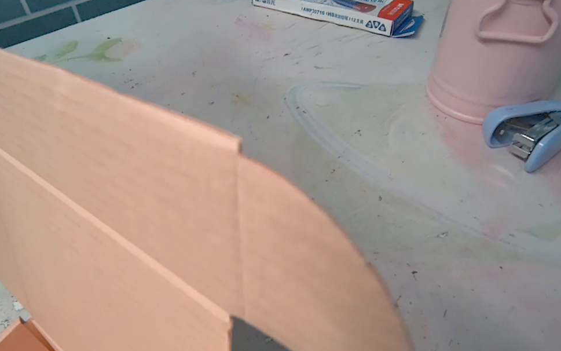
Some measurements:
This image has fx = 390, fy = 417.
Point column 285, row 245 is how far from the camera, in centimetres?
6 cm

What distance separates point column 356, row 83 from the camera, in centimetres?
41 cm

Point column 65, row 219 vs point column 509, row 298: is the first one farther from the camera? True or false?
false

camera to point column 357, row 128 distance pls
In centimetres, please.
36 cm

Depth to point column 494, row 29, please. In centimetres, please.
31 cm

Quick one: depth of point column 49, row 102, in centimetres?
9 cm

